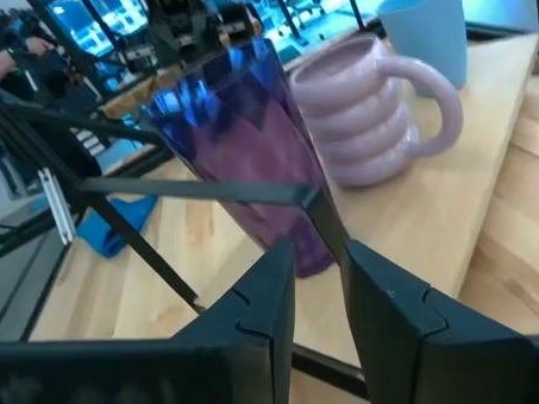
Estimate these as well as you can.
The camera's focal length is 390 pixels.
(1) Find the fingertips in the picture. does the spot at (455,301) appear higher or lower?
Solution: lower
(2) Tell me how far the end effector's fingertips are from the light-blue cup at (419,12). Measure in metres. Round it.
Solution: 0.31
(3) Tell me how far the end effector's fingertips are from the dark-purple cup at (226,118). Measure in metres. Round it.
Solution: 0.12
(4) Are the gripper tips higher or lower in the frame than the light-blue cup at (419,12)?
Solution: lower
